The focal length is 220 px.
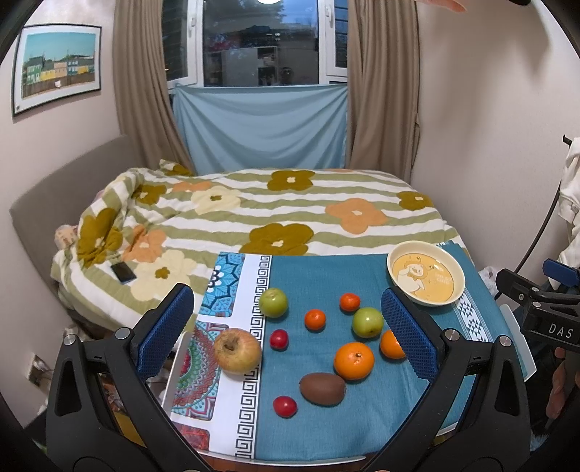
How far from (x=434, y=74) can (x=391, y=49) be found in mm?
350

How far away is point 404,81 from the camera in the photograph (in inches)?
46.38

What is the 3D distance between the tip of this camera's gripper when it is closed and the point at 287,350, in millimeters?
258

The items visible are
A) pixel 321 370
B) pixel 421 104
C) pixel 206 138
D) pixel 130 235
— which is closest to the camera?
pixel 321 370

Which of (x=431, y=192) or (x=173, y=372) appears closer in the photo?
(x=173, y=372)

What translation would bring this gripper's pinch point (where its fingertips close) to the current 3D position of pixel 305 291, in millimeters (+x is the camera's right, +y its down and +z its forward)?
(33, 103, 298)

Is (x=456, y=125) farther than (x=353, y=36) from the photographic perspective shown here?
No

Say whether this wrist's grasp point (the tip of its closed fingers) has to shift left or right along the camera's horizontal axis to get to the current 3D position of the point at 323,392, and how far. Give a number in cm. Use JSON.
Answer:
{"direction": "right", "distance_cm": 4.7}

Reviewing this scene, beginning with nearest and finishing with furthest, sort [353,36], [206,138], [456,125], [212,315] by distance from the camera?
[212,315], [456,125], [353,36], [206,138]

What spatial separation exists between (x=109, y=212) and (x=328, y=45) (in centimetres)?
168.4

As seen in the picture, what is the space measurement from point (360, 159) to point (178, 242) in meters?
1.306

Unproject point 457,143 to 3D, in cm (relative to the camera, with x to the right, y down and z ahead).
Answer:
(94.4, -43.8, 92.7)

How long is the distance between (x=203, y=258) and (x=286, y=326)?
20.75 inches

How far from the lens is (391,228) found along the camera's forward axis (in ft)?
2.972

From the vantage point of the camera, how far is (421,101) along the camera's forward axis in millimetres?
1189

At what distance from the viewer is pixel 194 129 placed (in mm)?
1484

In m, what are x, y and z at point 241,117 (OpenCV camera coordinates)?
(-0.344, -0.760, 1.477)

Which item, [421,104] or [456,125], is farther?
[421,104]

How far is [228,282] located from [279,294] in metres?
0.136

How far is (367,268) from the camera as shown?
1.559ft

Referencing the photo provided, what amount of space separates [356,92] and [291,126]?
1.765ft

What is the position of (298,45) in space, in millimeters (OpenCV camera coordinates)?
(69, -1264, 1238)

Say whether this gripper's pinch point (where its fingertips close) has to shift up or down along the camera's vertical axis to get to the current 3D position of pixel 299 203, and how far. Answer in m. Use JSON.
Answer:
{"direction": "up", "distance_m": 0.125}

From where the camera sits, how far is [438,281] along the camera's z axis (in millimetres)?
411

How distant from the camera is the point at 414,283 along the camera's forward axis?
1.365 feet

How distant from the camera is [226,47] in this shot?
1209 millimetres

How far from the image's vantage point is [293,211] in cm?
102.5
